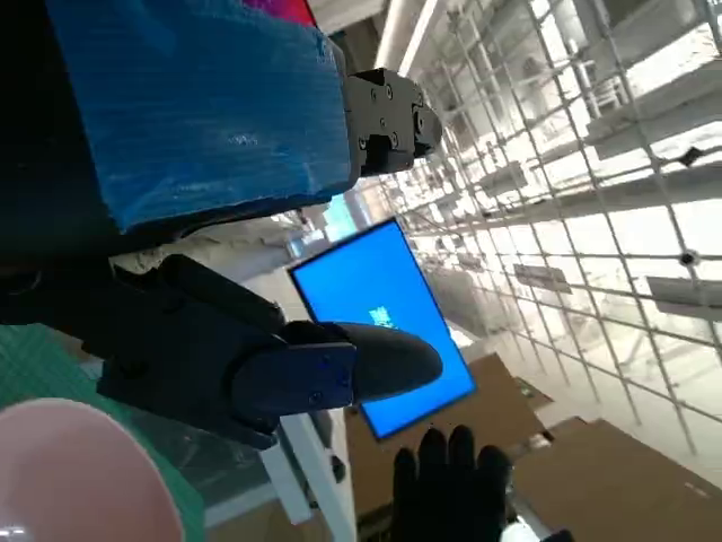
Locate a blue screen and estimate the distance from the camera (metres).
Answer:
(404, 296), 1.331 metres

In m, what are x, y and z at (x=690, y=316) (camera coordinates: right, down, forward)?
(2.228, 0.288, 2.943)

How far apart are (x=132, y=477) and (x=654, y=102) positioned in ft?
10.378

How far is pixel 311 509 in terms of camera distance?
1186 mm

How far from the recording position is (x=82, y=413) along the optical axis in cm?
26.4

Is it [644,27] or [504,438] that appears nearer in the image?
[644,27]

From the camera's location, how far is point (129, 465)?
1.016 ft

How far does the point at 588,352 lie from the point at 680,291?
1577 mm

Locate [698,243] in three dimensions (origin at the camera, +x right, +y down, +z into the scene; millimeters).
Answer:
(2067, -186, 2668)

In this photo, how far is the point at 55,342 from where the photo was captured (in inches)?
16.13

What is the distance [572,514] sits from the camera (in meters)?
2.563

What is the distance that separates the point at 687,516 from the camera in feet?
7.543

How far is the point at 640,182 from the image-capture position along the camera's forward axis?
115.01 inches

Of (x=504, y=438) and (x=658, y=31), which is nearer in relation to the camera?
(x=658, y=31)

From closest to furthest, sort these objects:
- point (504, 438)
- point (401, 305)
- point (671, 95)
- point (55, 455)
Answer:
point (55, 455) < point (401, 305) < point (671, 95) < point (504, 438)

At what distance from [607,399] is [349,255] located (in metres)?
4.059

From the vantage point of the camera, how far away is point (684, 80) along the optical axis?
2346 millimetres

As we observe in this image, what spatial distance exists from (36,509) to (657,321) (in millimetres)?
3996
